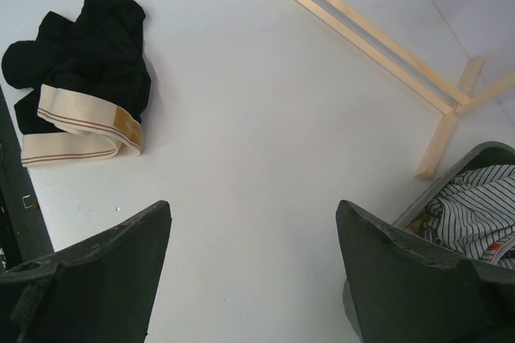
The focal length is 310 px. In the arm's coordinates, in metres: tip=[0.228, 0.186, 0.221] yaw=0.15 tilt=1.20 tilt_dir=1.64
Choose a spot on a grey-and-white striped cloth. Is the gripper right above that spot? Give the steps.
Grey-and-white striped cloth: at (493, 209)
Where the gripper would land: (217, 241)
Offset right in the picture ≈ 0.314 m
Offset up in the picture ≈ 0.036 m
Picture right, in the arm's axes = (cos(yaw), sin(yaw)) = (cos(0.15), sin(0.15)) = (0.989, 0.149)
Picture up, in the arm's axes = (-sin(yaw), cos(yaw)) = (-0.149, 0.989)
Move = offset right · picture right + offset up · picture up = 0.314 · (0.989, 0.149) + 0.036 · (-0.149, 0.989) = (0.305, 0.082) m
Goal = tip + move = (0.228, 0.186) + (0.305, 0.082) = (0.533, 0.268) m
Distance to move = √(0.305² + 0.082²) = 0.316 m
Lined up (within 0.02 m)? 0.316 ≥ 0.02, so no
